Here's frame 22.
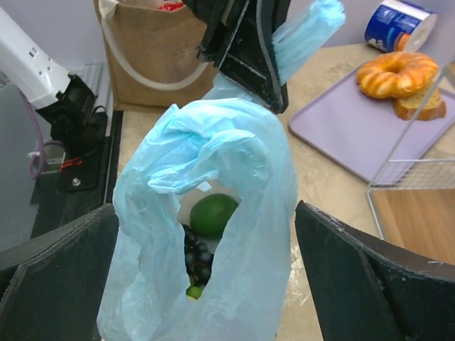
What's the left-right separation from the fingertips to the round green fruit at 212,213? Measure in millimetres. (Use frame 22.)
That's 7 mm to the right.

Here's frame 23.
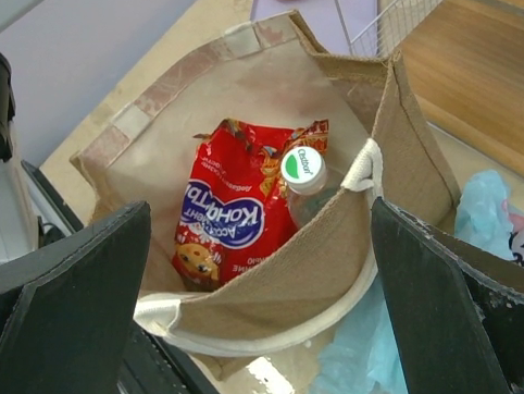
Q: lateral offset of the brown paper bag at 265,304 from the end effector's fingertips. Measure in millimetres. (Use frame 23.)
Something like 3 mm to the right.

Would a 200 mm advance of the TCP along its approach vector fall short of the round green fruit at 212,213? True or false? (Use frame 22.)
false

